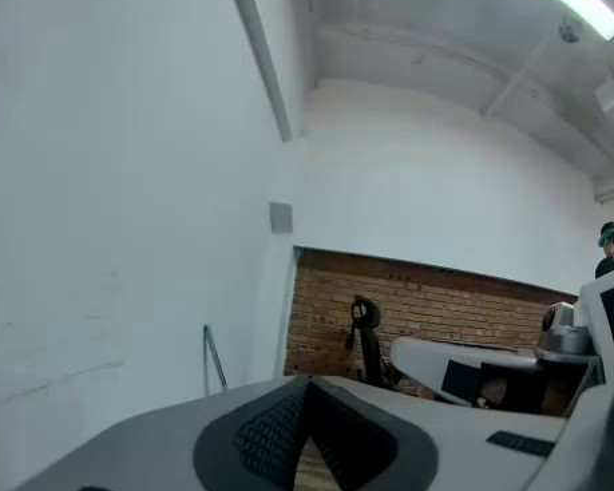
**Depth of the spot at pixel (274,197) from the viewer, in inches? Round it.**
50 in

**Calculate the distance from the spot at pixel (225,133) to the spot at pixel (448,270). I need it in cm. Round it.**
170 cm

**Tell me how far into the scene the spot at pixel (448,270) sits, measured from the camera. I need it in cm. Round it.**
141 cm

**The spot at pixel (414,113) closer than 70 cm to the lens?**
no

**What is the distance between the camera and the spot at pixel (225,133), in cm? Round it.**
71 cm

